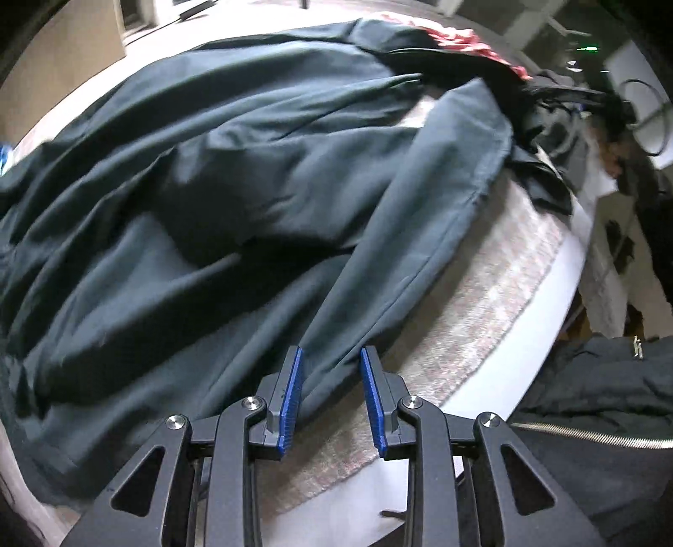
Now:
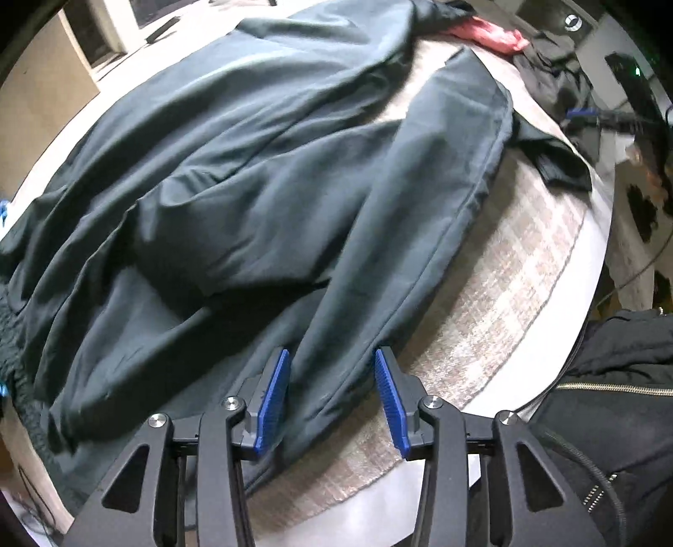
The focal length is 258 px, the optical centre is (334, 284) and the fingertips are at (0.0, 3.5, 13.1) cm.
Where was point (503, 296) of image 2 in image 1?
[493, 288]
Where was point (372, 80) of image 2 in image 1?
[394, 93]
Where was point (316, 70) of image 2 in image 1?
[347, 71]
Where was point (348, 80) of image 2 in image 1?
[376, 87]
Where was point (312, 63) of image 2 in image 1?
[344, 68]
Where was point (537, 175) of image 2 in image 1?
[525, 193]
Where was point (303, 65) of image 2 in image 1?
[337, 68]
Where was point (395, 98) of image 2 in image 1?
[412, 111]
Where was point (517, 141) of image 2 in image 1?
[511, 162]
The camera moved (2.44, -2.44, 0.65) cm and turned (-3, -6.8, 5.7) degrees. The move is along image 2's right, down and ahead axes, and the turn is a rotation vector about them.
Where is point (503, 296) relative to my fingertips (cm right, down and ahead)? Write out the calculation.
Same point in image 1: (493, 288)
Lens distortion: too large to triangulate
Depth ≈ 13.6 cm
Right of the camera ≈ 10.5 cm
Down from the camera ≈ 0.7 cm
Offset = (right, down, depth) − fingertips = (10.5, 0.7, 13.6) − (0.0, 3.5, 13.1) = (10.5, -2.8, 0.5) cm
Between the fingers? no
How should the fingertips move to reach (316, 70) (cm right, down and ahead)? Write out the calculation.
Same point in image 1: (347, 71)
Lens distortion: significant, but it mostly cancels in the depth
With the camera's turn undone = (347, 71) rotated by (3, 6.8, -5.7) degrees = (356, 43)
Disparity in x = 356 − 316 = 40 px
Pixels from centre = 356 − 334 = 22 px
Depth = (focal length × move right − pixels from centre × move ahead) ÷ disparity = (258 × 2.44 − 22 × 0.65) ÷ 40 = (629.52 − 14.3) ÷ 40 = 615.22 ÷ 40 = 15.4 cm
Right of the camera ≈ -1.4 cm
Down from the camera ≈ -17.1 cm
Offset = (right, down, depth) − fingertips = (-1.4, -17.1, 15.4) − (0.0, 3.5, 13.1) = (-1.4, -20.6, 2.3) cm
Between the fingers? no
